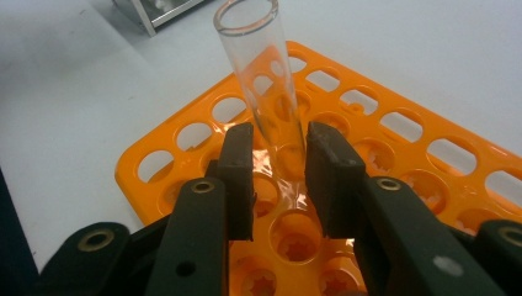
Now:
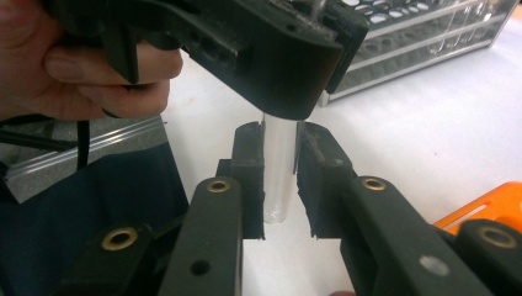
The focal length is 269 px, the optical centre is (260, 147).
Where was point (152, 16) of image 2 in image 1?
moved
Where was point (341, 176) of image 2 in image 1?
on the gripper
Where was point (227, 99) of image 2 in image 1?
[51, 53]
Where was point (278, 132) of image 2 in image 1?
moved
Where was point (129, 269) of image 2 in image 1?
on the gripper
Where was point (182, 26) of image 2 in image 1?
moved
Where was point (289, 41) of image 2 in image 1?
moved
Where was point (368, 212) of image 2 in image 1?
on the gripper
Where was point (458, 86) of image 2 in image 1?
out of view
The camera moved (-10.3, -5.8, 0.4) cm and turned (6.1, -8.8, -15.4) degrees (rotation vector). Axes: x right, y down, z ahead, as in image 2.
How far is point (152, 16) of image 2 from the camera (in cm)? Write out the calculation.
Same point in image 1: it moved, so can't triangulate
Depth ≈ 7.2 cm
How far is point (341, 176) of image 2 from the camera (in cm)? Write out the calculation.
Same point in image 1: it moves with the camera, so can't triangulate
Depth ≈ 7.8 cm
